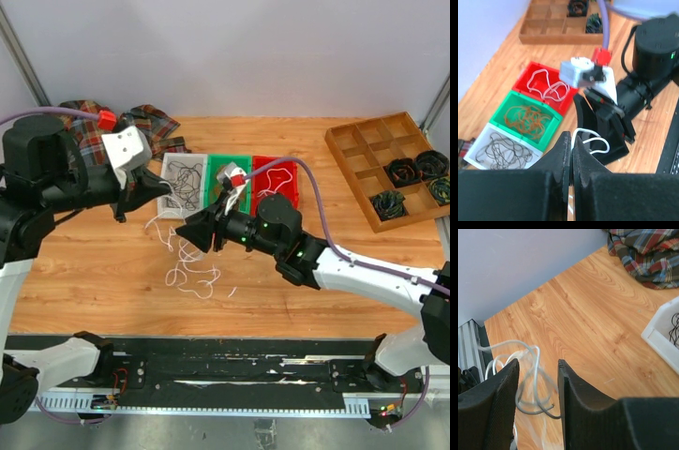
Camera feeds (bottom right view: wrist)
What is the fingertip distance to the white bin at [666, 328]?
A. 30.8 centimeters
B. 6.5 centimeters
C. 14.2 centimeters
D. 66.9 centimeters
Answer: A. 30.8 centimeters
